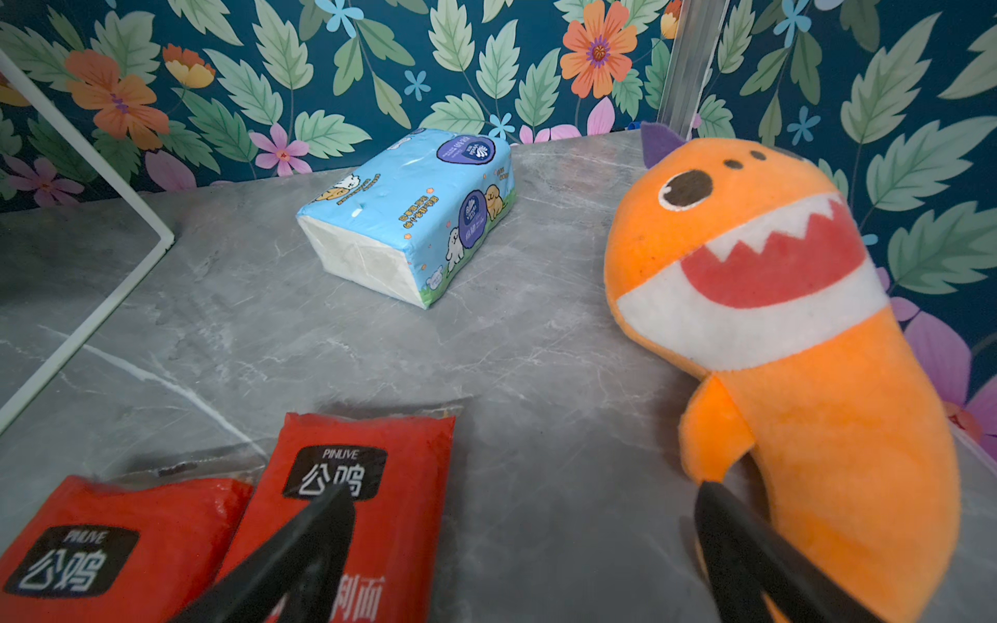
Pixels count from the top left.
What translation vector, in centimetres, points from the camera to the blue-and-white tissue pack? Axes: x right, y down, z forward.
(-7.2, -4.6, 21.4)
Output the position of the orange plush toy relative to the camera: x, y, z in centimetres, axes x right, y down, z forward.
(9.0, -0.6, 14.2)
